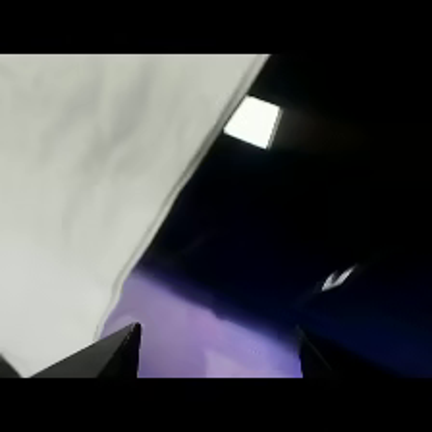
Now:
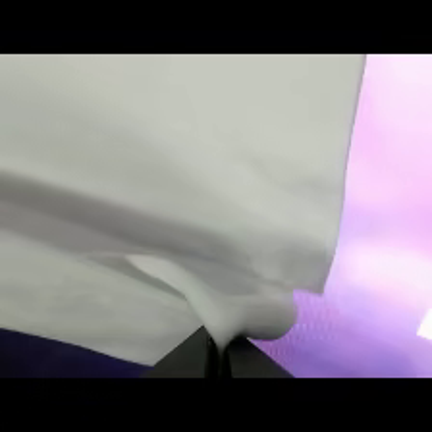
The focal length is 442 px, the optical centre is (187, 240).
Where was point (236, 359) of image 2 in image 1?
on the gripper
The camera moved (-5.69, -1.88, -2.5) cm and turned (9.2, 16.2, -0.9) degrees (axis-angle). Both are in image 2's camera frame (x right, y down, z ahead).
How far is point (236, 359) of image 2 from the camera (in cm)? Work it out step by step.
Match in image 1: it moves with the camera, so can't triangulate
Estimated depth ≈ 15.0 cm
